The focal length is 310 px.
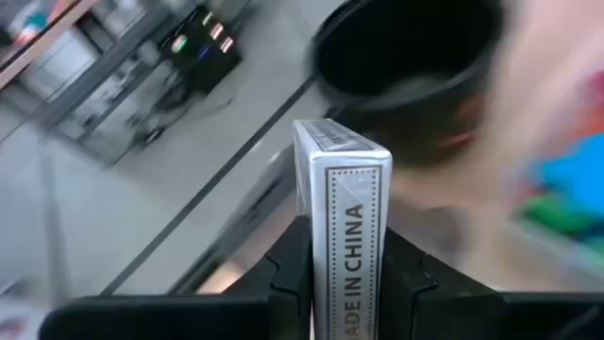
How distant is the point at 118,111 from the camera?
8.018ft

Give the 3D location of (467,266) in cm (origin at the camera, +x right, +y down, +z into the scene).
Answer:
(14.4, 8.3, 26.8)

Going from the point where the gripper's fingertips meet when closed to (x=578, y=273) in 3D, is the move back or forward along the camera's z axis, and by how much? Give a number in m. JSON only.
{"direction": "forward", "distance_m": 0.100}

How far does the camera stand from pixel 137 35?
2.184 meters

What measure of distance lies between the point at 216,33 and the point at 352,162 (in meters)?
2.532

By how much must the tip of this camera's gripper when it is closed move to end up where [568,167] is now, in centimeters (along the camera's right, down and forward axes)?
(18.2, -2.3, 11.1)

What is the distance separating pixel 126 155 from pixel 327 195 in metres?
2.804

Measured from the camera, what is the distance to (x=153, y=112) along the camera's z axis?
2.563 meters

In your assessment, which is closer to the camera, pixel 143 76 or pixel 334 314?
pixel 334 314

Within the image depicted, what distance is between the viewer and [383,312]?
75mm

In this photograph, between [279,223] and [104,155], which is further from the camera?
[104,155]

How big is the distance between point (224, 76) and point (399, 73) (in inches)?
92.34

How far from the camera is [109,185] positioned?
7.633 feet

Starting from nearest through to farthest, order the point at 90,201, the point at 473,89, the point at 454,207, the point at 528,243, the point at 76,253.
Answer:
the point at 473,89, the point at 528,243, the point at 454,207, the point at 76,253, the point at 90,201

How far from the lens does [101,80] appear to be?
2213mm

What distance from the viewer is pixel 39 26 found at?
2.062m

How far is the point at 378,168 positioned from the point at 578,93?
366mm

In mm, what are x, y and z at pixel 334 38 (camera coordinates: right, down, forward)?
(32, -143, 324)

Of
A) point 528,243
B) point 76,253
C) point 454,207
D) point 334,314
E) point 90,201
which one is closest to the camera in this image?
point 334,314

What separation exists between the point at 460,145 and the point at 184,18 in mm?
2437

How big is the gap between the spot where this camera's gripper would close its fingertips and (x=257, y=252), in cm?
26.9

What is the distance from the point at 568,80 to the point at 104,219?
2.498 metres

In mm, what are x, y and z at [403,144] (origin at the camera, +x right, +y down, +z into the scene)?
(88, -25, 271)

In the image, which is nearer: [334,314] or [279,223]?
[334,314]

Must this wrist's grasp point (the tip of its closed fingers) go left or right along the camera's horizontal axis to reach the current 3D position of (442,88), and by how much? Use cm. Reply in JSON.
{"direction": "right", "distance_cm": 8.5}

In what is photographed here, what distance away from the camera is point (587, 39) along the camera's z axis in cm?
33.7

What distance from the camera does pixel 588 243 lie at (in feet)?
0.709
